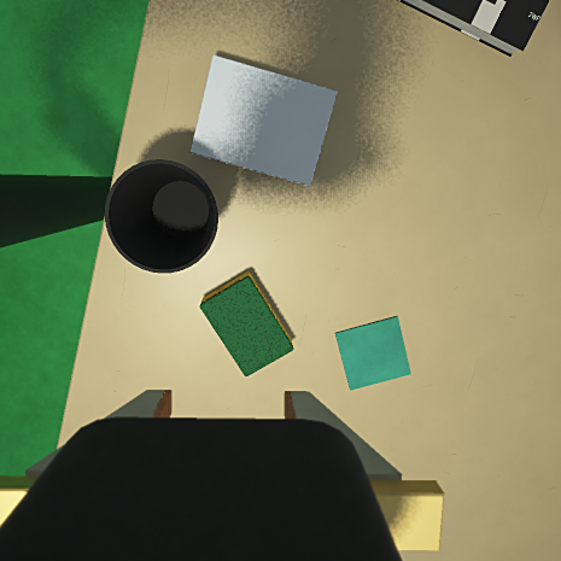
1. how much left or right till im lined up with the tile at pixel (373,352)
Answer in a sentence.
Relative to the jaws, the side-to-side position of the tile at pixel (373,352) is 133 millimetres right.
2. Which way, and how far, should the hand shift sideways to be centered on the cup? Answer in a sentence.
Compared with the fingertips, the cup sits off to the side by 82 millimetres left.
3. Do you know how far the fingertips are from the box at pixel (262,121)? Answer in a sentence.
The distance from the fingertips to the box at pixel (262,121) is 287 millimetres.
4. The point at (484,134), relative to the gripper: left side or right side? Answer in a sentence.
To grasp the point at (484,134), the jaws have to slide right.
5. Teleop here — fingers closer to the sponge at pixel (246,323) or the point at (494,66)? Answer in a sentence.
Looking at the sponge at pixel (246,323) and the point at (494,66), the one closer to the robot's fingers is the sponge at pixel (246,323).
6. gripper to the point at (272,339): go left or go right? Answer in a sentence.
Relative to the end effector, the point at (272,339) falls on the right.
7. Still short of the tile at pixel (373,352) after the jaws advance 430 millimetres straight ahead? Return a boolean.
False
